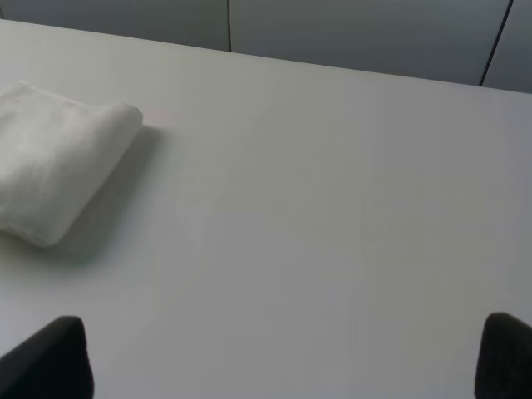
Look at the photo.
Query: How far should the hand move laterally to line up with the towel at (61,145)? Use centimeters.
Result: 19.6 to the left
